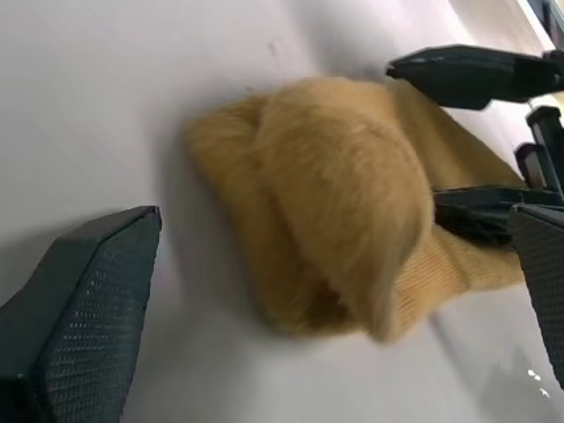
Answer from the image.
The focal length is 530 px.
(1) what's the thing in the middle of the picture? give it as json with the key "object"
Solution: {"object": "crumpled tan cloth"}
(2) Is pixel x=473, y=173 farther from the camera than pixel x=78, y=208? Reply YES or NO.
Solution: YES
(3) Which is the more distant of pixel x=536, y=195 and pixel x=193, y=399?
Solution: pixel x=536, y=195
(4) does the point at x=328, y=196 sit further than 20 cm away from the lens
Reply YES or NO.
Solution: NO
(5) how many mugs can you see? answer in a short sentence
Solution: there are no mugs in view.
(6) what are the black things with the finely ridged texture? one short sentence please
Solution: they look like the gripper's finger pads.
(7) What's the 3D distance pixel x=423, y=192 to the point at x=328, y=196?
Solution: 2.2 cm
